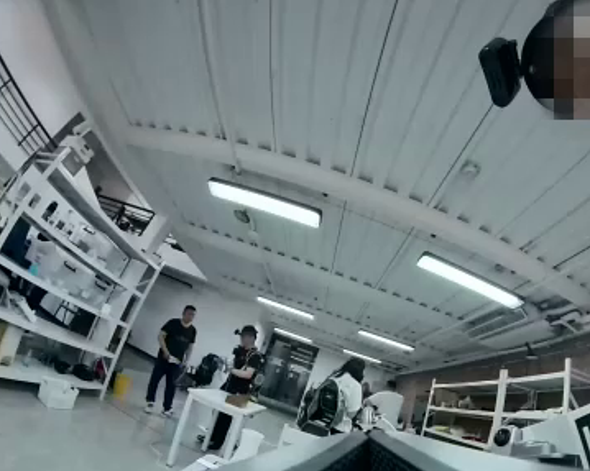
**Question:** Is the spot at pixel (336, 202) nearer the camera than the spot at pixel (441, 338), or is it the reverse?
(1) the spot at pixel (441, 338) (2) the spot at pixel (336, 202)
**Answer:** (2)

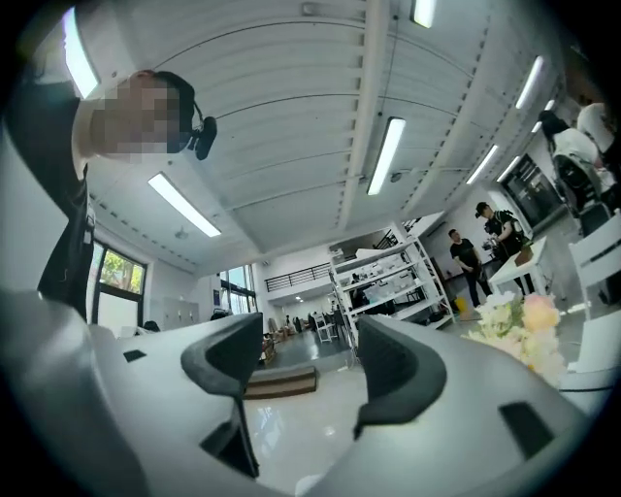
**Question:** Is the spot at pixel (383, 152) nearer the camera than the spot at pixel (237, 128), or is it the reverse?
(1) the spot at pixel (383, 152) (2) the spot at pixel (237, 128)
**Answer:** (2)

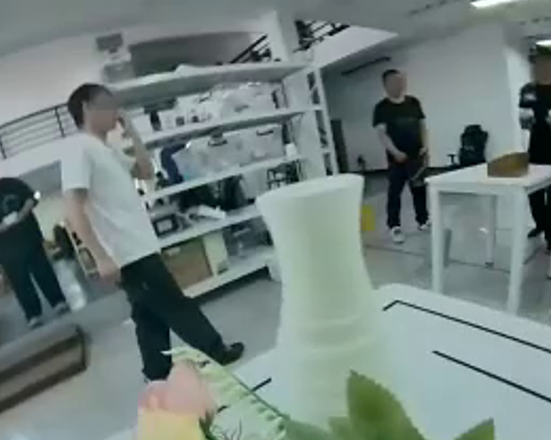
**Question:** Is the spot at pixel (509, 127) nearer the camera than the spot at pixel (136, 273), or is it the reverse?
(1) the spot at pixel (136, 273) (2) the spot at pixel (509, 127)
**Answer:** (1)

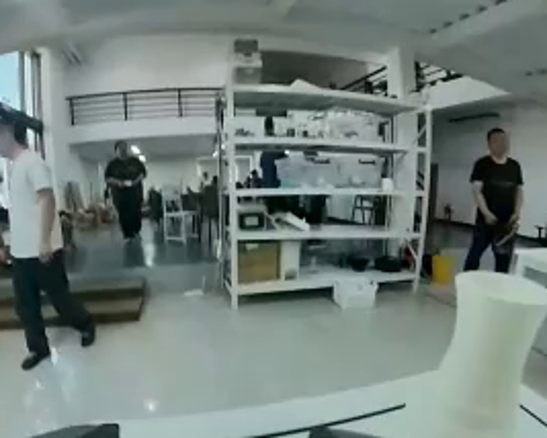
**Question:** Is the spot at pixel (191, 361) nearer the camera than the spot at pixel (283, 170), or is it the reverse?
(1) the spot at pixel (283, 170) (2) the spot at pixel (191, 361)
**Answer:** (2)

